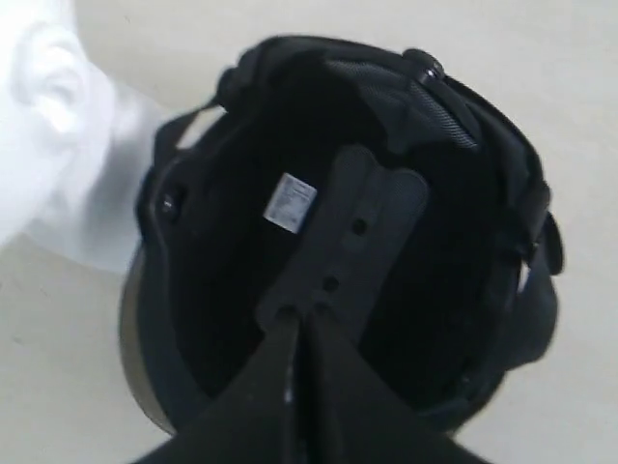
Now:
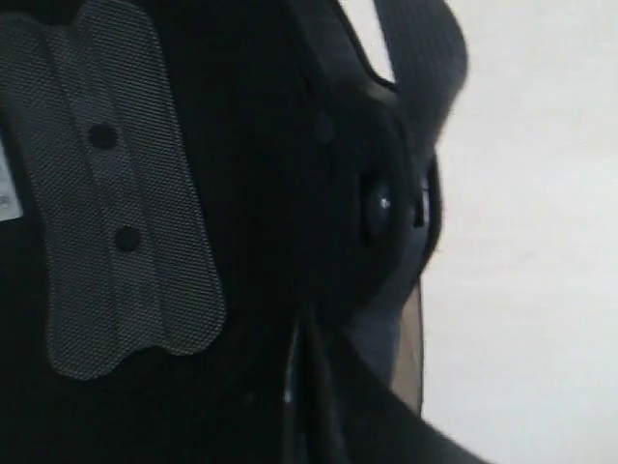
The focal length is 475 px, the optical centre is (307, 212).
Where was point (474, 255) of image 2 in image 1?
[570, 376]
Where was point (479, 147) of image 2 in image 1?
[594, 298]
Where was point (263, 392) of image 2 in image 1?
on the gripper
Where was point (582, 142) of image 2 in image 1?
out of view
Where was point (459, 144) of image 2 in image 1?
[578, 291]
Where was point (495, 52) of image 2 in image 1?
out of view
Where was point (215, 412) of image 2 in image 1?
on the gripper
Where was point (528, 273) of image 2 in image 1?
[609, 403]
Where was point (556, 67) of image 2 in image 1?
out of view
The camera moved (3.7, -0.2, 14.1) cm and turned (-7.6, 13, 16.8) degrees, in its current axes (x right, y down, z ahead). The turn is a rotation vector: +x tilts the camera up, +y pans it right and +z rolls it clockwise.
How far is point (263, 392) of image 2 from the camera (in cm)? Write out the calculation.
Same point in image 1: it moves with the camera, so can't triangulate
Depth ≈ 7.8 cm
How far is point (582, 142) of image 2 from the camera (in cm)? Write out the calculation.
Same point in image 1: out of view, so can't triangulate
Depth ≈ 29.2 cm
